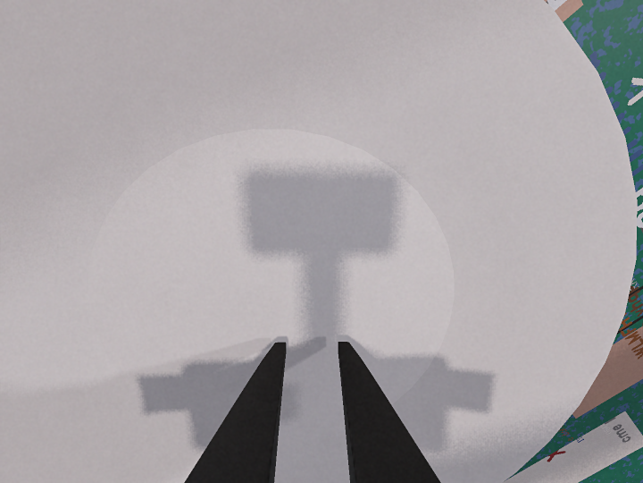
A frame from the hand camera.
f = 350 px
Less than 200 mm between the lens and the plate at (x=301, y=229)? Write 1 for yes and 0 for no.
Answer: 1
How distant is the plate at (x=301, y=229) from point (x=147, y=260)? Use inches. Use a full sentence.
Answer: Going straight from point (x=147, y=260) to the plate at (x=301, y=229) covers 2.0 in.
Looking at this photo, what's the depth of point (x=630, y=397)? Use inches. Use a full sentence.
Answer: Seen from the camera, point (x=630, y=397) lies at a depth of 6.3 in.
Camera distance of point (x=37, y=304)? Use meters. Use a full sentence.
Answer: The camera is separated from point (x=37, y=304) by 0.112 m.
